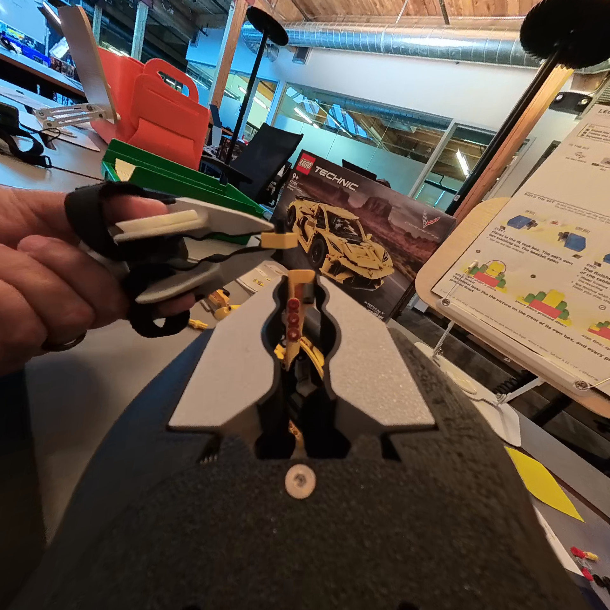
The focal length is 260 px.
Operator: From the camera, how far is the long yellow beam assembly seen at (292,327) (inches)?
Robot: 5.3
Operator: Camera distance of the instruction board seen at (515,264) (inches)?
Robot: 16.5
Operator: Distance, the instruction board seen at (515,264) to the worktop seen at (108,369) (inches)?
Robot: 22.1
